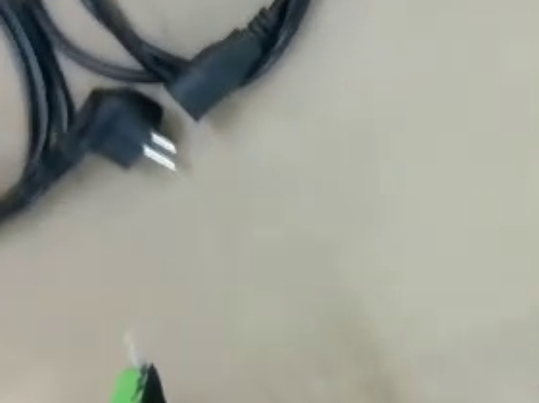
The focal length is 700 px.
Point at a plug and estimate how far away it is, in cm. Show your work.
Pixel: (119, 121)
Edge pixels: (75, 126), (158, 129)
Size in the image = √((158 − 75)² + (129 − 126)²) = 83 px
Physical size ≈ 4.0 cm
Depth = focal length × physical size ÷ size in the image = 700 × 4.0 ÷ 83 = 33.7 cm
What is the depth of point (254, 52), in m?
0.31
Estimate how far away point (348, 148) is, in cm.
33.7
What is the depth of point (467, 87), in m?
0.32
